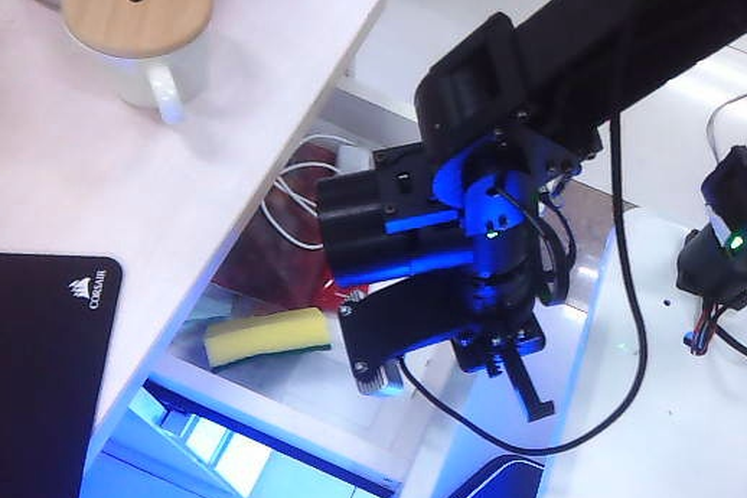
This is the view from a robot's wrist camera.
Input: What length does the cleaning sponge at pixel column 268, row 337 have?
Output: 10.4 cm
Input: In the actual world, the cleaning sponge at pixel column 268, row 337 is how far from the open drawer at pixel column 254, row 285?
Output: 8.3 cm
Input: How wide is the cleaning sponge at pixel column 268, row 337 from the gripper's point of view?
Output: 3.6 cm
Input: I want to know how far the open drawer at pixel column 254, row 285 is from the camera.
Output: 62.7 cm
Input: Estimate how far from the lens the cleaning sponge at pixel column 268, row 337 is.
Output: 56.3 cm
